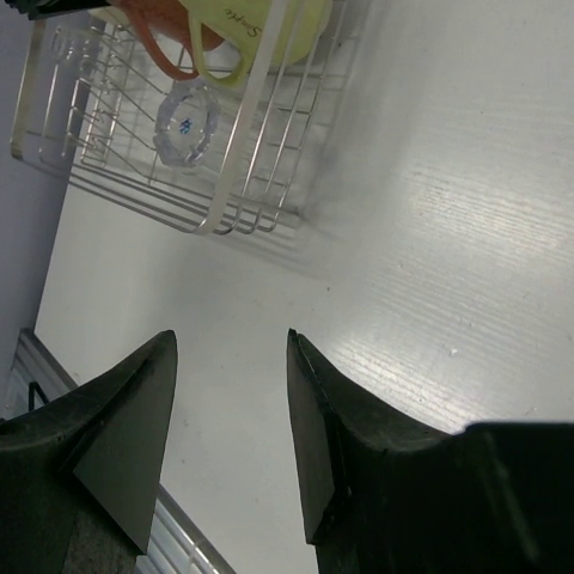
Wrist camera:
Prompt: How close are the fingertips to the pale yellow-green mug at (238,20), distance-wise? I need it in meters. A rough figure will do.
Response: approx. 0.28 meters

